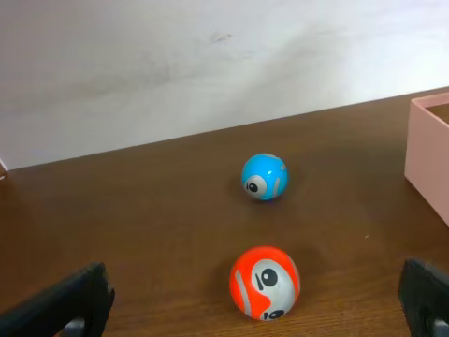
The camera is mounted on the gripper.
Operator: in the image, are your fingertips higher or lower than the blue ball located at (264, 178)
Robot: lower
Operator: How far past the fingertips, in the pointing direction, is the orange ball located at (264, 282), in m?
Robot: 0.095 meters
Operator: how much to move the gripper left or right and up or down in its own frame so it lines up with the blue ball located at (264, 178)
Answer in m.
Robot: right 0.007 meters, then down 0.099 meters
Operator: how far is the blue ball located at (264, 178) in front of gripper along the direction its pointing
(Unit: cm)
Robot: 25.3 centimeters
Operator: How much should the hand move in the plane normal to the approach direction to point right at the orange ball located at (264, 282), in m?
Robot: right 0.005 meters, then down 0.102 meters
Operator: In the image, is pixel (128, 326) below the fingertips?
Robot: yes
